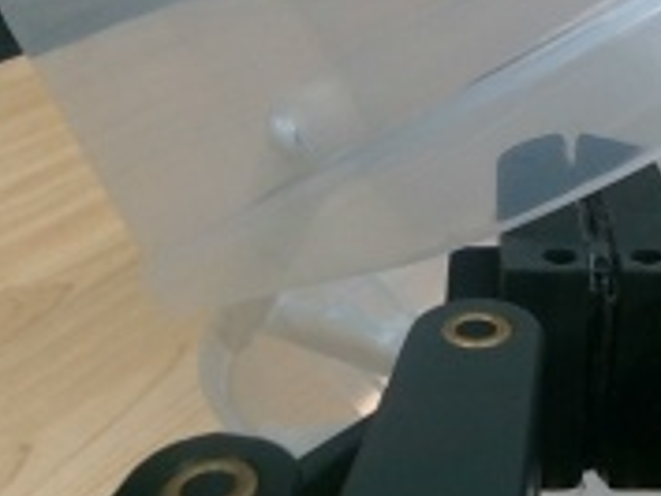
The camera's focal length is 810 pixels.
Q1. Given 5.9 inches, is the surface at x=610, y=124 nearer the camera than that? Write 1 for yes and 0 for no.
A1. 1

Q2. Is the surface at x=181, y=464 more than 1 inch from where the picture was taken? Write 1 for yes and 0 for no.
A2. 1

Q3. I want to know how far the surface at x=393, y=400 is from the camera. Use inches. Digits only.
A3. 2.7

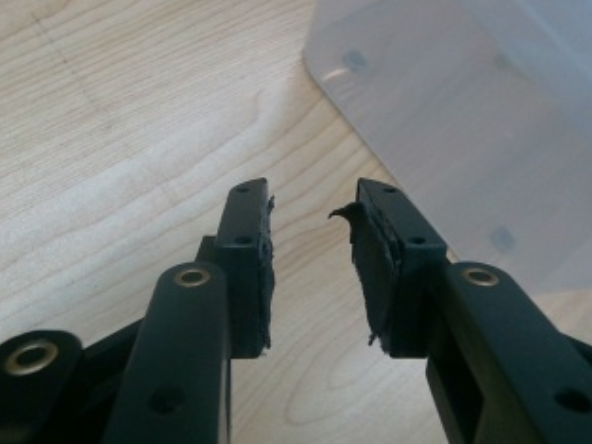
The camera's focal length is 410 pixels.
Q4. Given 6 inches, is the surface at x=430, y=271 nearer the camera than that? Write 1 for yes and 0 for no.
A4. 1

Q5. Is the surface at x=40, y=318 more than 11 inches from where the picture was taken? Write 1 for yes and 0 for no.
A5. 0

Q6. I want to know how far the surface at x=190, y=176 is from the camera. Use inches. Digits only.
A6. 7.2

